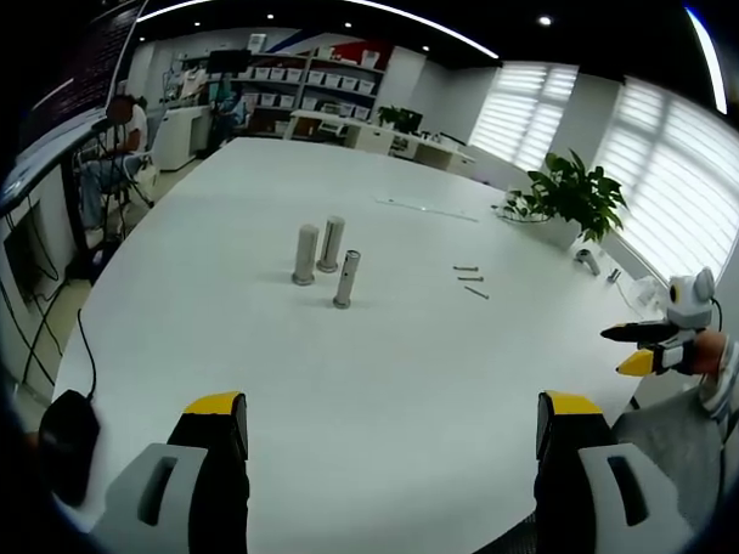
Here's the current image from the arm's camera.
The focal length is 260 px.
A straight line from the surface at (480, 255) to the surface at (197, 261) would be 18.5 inches long.
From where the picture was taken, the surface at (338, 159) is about 30.6 inches away.
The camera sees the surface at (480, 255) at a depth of 18.3 inches.
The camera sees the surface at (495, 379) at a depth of 9.1 inches.
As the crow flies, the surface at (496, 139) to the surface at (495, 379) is 157.0 inches.
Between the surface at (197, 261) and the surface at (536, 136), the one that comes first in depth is the surface at (197, 261).
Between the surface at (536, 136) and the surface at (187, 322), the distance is 144.4 inches.
